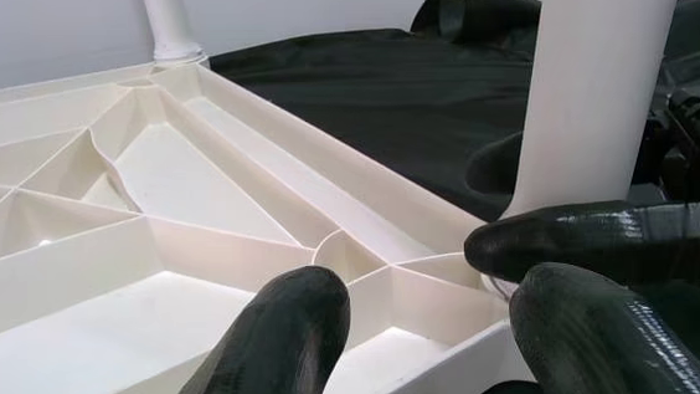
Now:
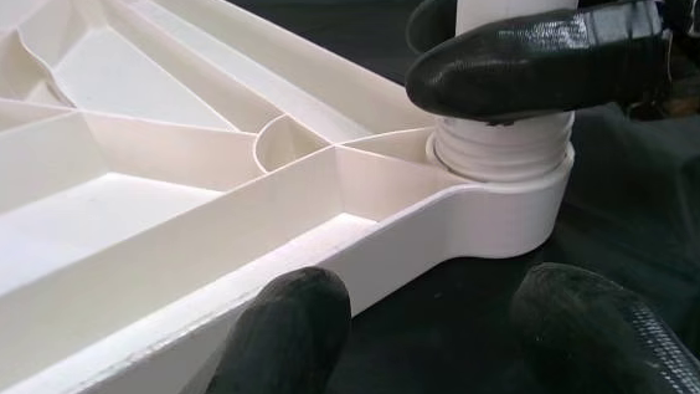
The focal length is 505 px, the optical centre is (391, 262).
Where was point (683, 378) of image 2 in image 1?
on the gripper
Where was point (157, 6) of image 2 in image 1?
[213, 107]
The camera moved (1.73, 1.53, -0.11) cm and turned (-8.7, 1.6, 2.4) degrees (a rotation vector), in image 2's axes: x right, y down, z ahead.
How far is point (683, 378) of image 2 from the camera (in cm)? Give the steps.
In image 1: it moves with the camera, so can't triangulate
Depth by eye ≈ 6.1 cm
